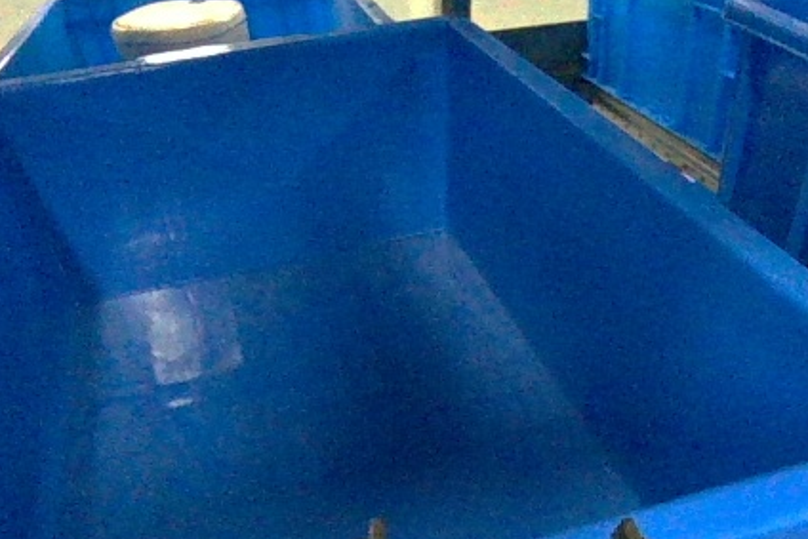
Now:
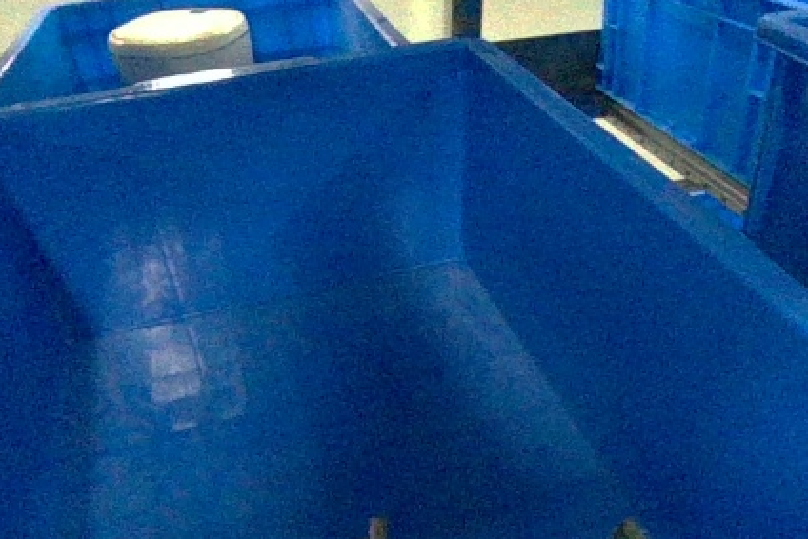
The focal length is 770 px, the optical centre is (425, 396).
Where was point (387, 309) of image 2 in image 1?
[376, 274]
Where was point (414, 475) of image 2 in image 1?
[398, 419]
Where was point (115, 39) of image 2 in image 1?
[118, 26]
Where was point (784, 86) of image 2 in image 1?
[750, 63]
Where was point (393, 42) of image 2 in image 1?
[379, 22]
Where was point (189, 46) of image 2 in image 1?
[189, 33]
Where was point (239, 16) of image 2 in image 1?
[237, 5]
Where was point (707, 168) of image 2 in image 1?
[687, 150]
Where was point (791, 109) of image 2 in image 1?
[757, 84]
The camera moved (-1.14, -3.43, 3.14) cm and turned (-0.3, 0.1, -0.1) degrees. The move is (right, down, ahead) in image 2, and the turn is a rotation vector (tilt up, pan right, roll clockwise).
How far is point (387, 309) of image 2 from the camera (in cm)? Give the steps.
In image 1: (376, 274)
Lens distortion: small
Corrected for the turn = (376, 274) rotated by (0.3, -0.1, 0.1) degrees = (375, 270)
Parallax in y = 270 - 309 = -39 px
Pixels from centre = 270 - 396 = -126 px
Depth = (focal length * move down - pixels from centre * move ahead) / parallax = (770 * (-3.43) - (-126) * 3.14) / (-39) = (-2641.1 - (-395.64)) / (-39) = -2245.46 / (-39) = 57.6 cm
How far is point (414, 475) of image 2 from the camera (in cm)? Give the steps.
In image 1: (398, 419)
Lens distortion: small
Corrected for the turn = (398, 419) rotated by (0.3, -0.1, 0.1) degrees = (397, 415)
Parallax in y = 415 - 475 = -60 px
Pixels from centre = 415 - 396 = 19 px
Depth = (focal length * move down - pixels from centre * move ahead) / parallax = (770 * (-3.43) - 19 * 3.14) / (-60) = (-2641.1 - 59.66) / (-60) = -2700.76 / (-60) = 45.0 cm
